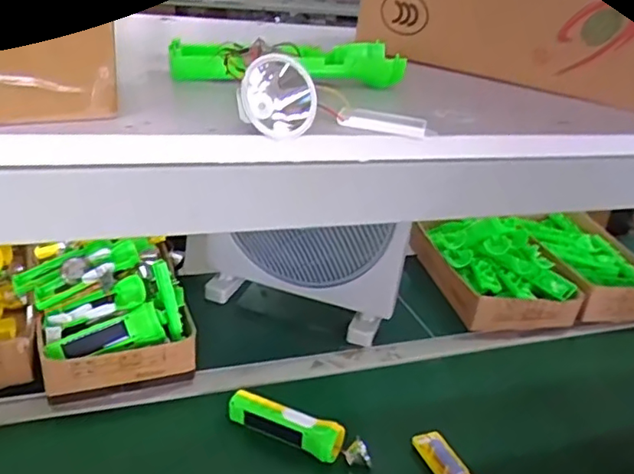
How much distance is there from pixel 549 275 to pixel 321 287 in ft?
1.521

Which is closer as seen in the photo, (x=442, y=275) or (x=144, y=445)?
(x=144, y=445)

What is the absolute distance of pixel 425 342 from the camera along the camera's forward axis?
106.0 centimetres

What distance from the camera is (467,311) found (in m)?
1.149

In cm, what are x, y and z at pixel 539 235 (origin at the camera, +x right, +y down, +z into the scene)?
(51.2, -0.3, 137.9)

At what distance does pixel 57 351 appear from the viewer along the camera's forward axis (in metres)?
0.846

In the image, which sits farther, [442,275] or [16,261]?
[442,275]

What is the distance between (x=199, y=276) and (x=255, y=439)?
369 millimetres

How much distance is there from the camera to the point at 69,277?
0.898 m

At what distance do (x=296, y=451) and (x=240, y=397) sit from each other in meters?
0.107

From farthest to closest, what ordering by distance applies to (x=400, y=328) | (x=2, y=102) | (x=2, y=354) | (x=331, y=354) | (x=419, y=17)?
(x=400, y=328), (x=331, y=354), (x=2, y=354), (x=419, y=17), (x=2, y=102)

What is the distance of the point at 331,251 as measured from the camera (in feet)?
3.391

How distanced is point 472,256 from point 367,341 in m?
0.336

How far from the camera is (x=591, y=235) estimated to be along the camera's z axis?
1.418 meters

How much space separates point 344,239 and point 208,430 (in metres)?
0.372

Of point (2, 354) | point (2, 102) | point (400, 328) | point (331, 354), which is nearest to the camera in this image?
point (2, 102)

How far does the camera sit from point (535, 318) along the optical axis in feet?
3.740

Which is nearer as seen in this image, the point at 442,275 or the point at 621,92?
the point at 621,92

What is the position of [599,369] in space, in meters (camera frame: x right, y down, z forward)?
(0.580, 0.273, 1.232)

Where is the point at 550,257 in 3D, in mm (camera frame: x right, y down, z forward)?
(486, 42, 1248)

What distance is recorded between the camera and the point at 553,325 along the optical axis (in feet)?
3.871

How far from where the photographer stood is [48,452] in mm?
852

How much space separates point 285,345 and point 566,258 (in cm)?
64.8
